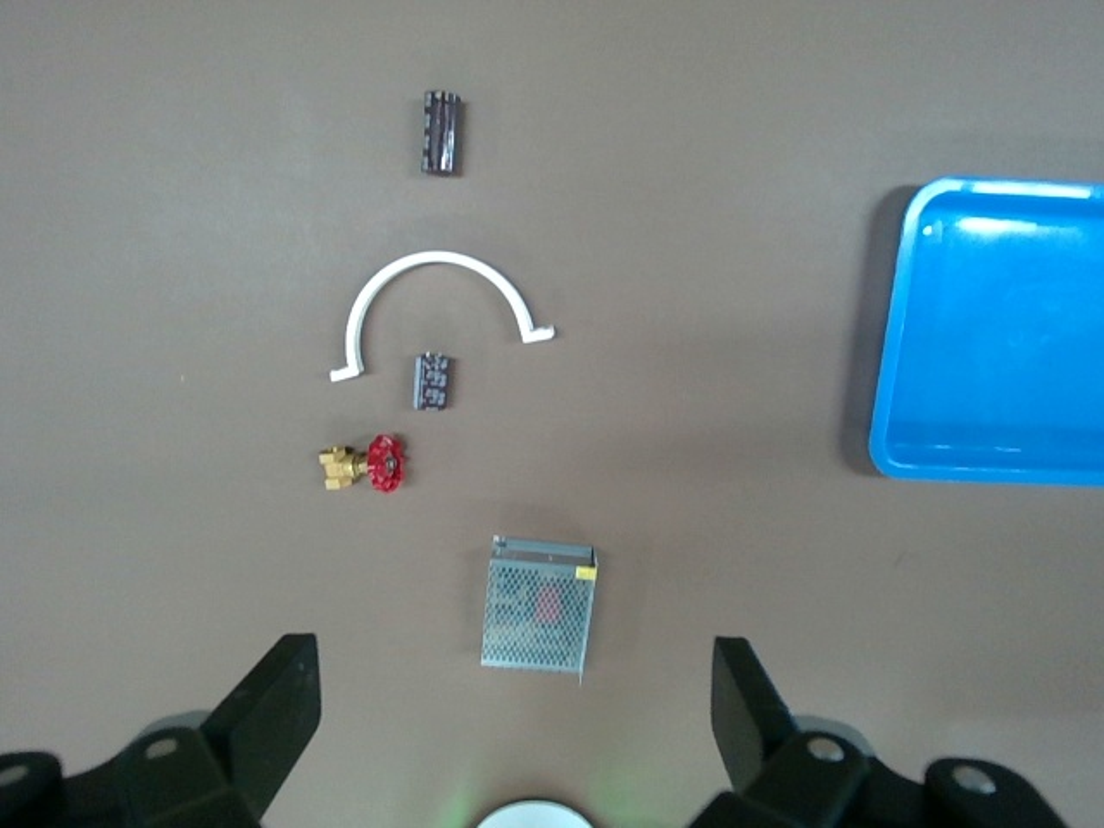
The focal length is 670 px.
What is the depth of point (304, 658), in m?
0.144
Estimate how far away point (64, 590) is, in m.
0.645
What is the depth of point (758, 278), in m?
0.596
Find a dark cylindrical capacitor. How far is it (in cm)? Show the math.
Position in the image: (442, 104)
Endpoints: (439, 175), (441, 90)
Size in pixels = √((441 − 439)² + (175 − 90)²) = 85 px
Physical size ≈ 6.5 cm
Depth = focal length × physical size / size in pixels = 670 × 6.5 / 85 = 51.2 cm
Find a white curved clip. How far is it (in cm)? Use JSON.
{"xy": [435, 257], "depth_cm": 56.4}
